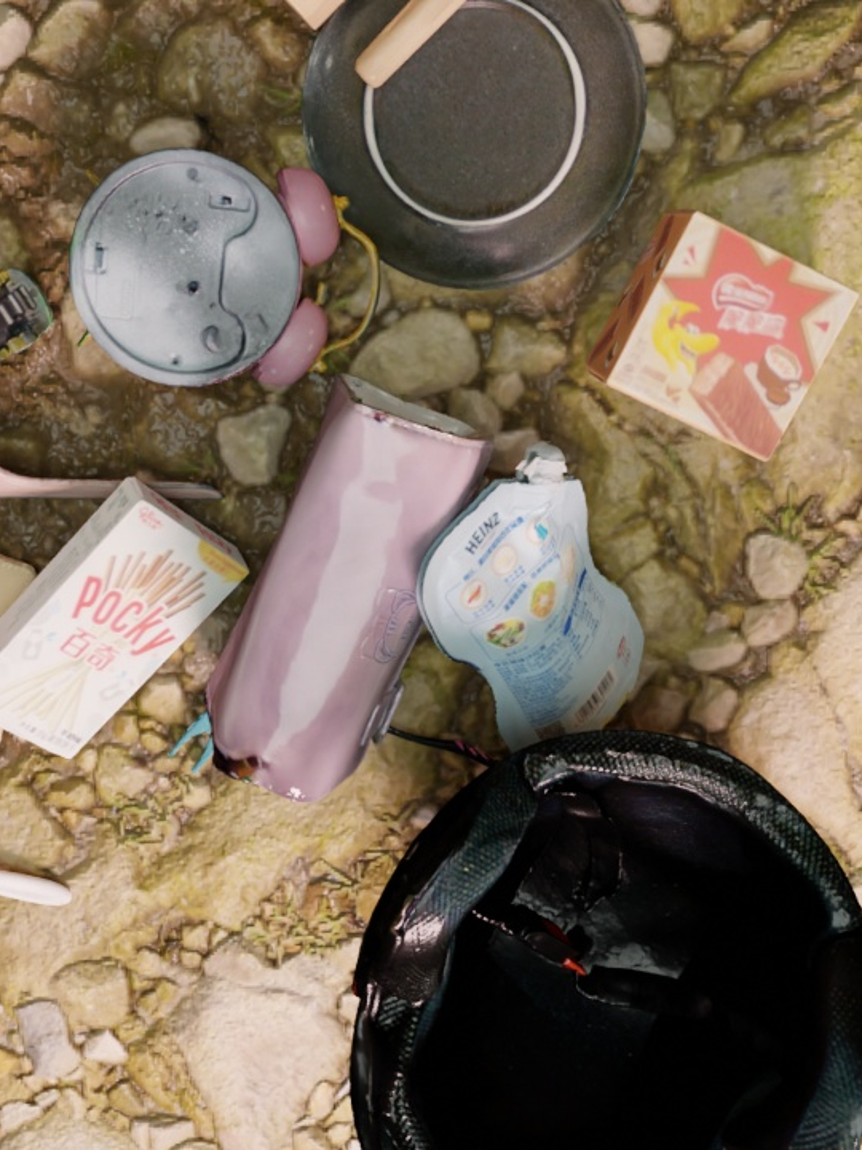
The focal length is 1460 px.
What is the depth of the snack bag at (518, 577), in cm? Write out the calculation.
Opposite edges: (491, 483), (596, 730)
Physical size ~ 13.7 cm
Apparent size = sqrt((596 - 491)**2 + (730 - 483)**2) = 268 px
Distance from the camera = focal length * physical size / apparent size = 1460 * 13.7 / 268 = 74.6 cm
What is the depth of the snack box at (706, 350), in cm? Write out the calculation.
Opposite edges: (626, 286), (813, 380)
Physical size ~ 10.7 cm
Apparent size = sqrt((813 - 626)**2 + (380 - 286)**2) = 209 px
Distance from the camera = focal length * physical size / apparent size = 1460 * 10.7 / 209 = 74.7 cm
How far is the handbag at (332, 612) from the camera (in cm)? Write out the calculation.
Opposite edges: (424, 406), (262, 789)
Physical size ~ 21.3 cm
Apparent size = sqrt((424 - 262)**2 + (789 - 406)**2) = 416 px
Distance from the camera = focal length * physical size / apparent size = 1460 * 21.3 / 416 = 74.8 cm
